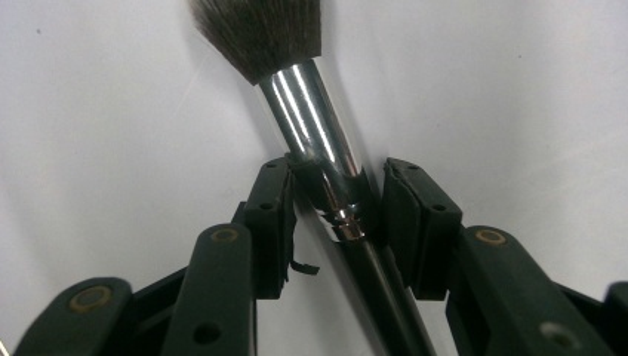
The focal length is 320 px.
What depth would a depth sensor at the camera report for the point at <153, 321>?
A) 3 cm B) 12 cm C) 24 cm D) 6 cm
D)
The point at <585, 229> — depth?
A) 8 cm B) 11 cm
B)
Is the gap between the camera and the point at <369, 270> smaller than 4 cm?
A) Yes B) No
B)
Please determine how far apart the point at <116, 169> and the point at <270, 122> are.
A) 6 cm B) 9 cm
A)
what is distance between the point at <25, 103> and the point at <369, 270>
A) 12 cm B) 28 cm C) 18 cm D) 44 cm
A)
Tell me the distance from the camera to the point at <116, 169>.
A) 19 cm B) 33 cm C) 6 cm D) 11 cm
D)
